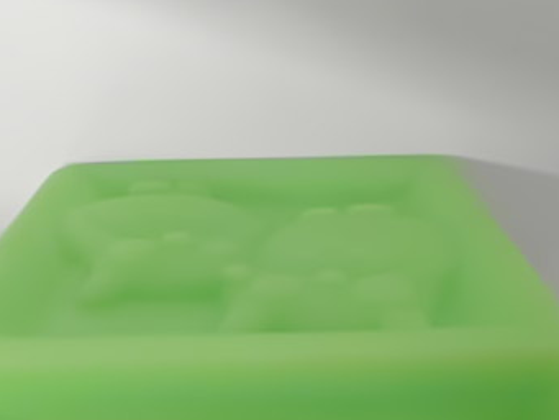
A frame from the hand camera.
What's the depth of the spot at pixel x=133, y=89 in this frame?
0.110 meters
How far back from the lens is the spot at pixel x=84, y=132?
0.111 meters
What is the direct line distance between the spot at pixel x=133, y=89 and the spot at pixel x=427, y=122?
0.039 meters
how far away is the spot at pixel x=84, y=132 from the spot at pixel x=356, y=59
0.038 meters
closest to cam between the spot at pixel x=145, y=410 and the spot at pixel x=356, y=59?
the spot at pixel x=145, y=410
What distance separates the spot at pixel x=200, y=27 from the spot at pixel x=145, y=410?
0.056 meters
What's the range from the camera to the spot at pixel x=200, y=27?
0.107 meters
